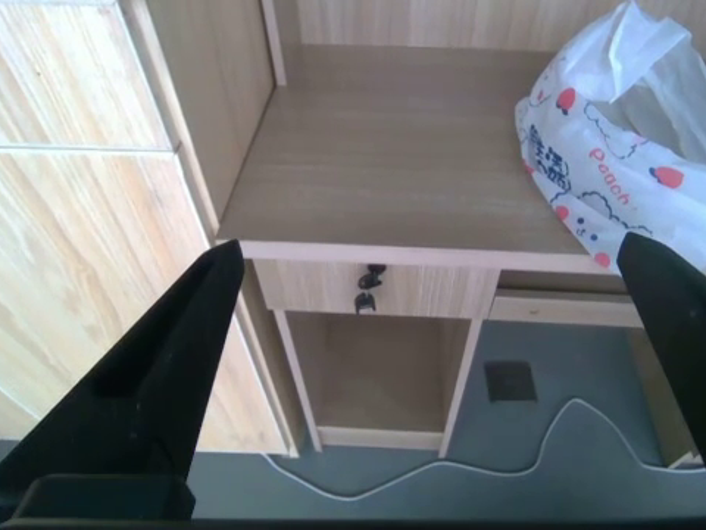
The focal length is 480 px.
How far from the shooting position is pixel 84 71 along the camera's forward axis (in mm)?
387

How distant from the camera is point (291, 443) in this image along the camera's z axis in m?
0.928

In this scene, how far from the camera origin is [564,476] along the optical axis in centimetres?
95.3

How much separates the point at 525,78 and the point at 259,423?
70.1cm

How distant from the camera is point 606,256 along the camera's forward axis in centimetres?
47.0

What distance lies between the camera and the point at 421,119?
0.639 metres

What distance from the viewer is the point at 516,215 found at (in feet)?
1.717

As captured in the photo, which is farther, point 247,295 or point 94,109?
point 247,295

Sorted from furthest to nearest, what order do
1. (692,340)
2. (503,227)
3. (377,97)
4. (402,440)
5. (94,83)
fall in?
1. (402,440)
2. (377,97)
3. (503,227)
4. (94,83)
5. (692,340)

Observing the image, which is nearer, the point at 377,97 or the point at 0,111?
the point at 0,111

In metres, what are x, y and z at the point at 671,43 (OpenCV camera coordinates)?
(0.382, -0.266, 0.557)

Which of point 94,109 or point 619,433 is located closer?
point 94,109

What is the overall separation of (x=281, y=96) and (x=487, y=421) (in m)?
0.778

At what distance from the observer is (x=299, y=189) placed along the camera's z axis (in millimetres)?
560

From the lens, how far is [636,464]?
95.5 centimetres

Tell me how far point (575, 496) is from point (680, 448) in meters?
0.226

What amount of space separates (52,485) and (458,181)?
53.5 centimetres

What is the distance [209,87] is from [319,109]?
0.675ft

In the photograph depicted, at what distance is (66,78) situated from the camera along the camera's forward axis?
15.47 inches

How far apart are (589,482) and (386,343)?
500 mm

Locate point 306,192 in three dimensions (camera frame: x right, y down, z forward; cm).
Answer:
(-5.1, -8.1, 55.8)

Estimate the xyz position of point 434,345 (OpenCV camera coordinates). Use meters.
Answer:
(0.178, 0.177, 1.029)

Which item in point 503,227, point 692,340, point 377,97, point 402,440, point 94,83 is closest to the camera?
point 692,340
